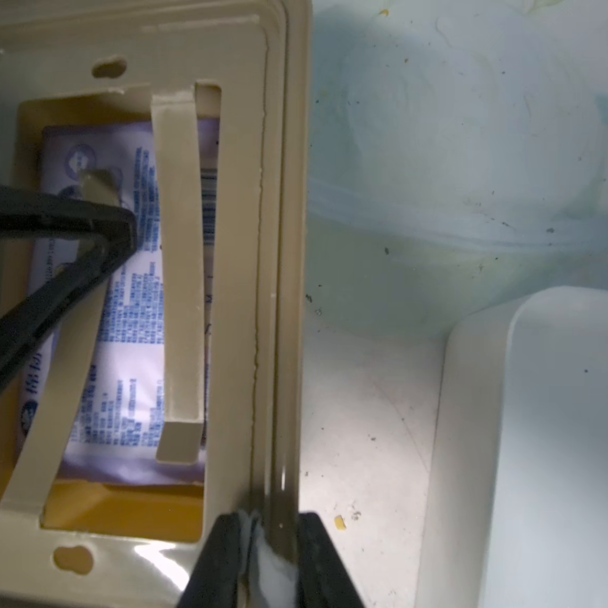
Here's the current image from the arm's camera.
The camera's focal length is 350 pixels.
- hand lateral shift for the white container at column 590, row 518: 6.3 inches to the right
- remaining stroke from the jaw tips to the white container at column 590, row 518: 2.1 inches
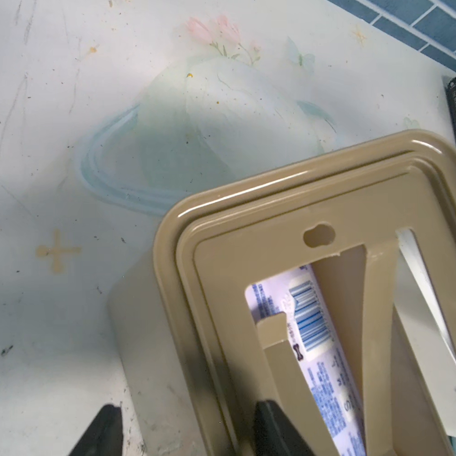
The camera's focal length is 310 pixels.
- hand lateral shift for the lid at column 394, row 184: 3.1 inches to the right
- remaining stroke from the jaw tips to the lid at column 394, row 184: 2.0 inches
